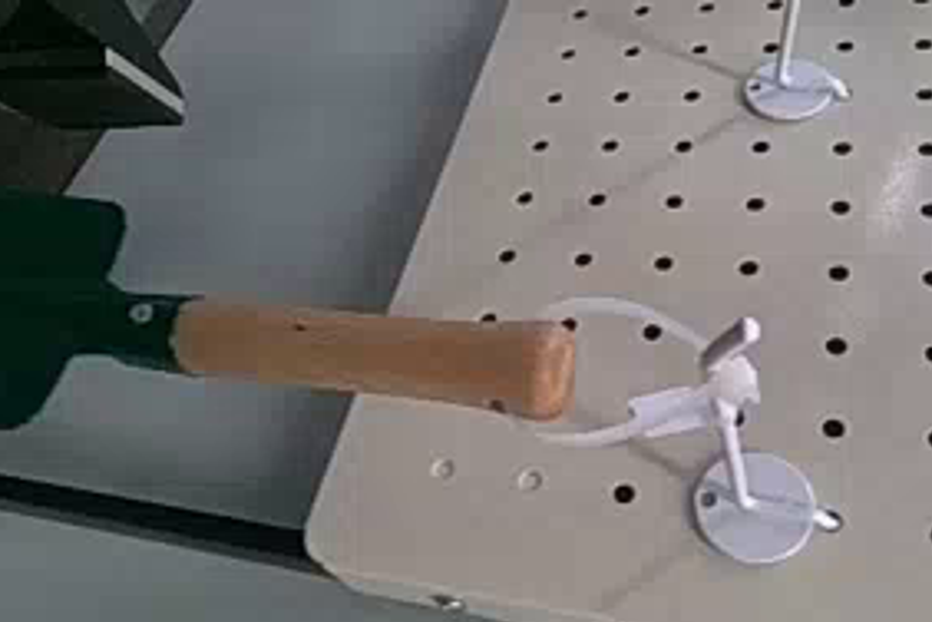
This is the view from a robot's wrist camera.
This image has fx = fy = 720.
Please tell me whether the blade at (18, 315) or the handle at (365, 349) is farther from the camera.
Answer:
the blade
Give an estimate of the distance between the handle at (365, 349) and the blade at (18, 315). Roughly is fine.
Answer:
~9 cm
